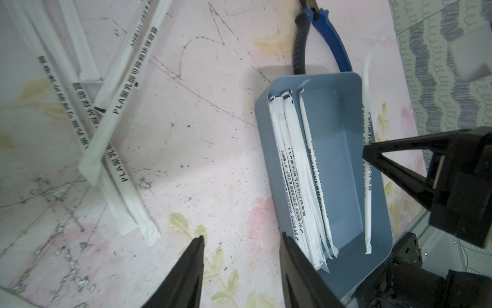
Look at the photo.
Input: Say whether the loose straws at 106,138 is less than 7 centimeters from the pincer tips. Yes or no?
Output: No.
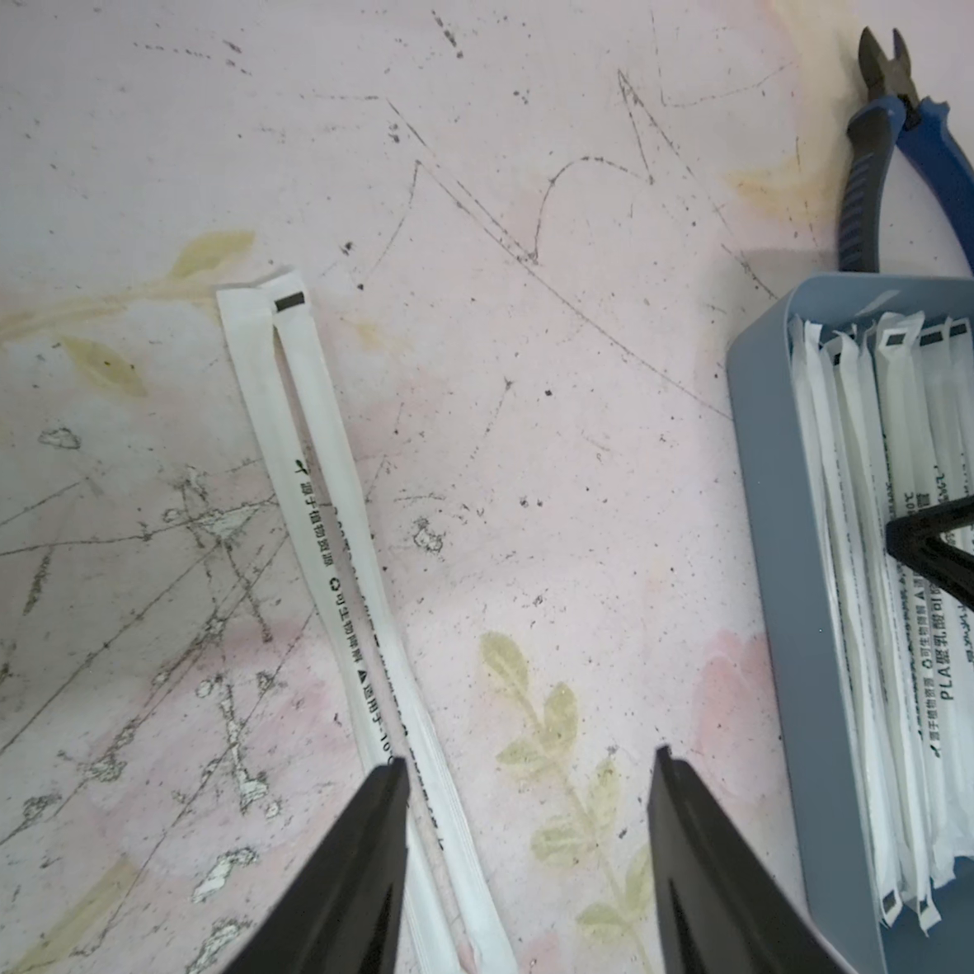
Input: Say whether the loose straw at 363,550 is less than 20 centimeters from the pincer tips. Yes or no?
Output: Yes.
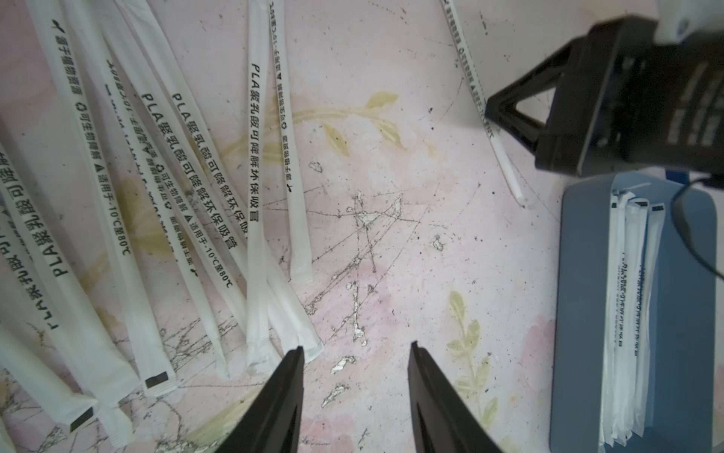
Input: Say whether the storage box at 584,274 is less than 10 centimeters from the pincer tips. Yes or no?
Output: No.
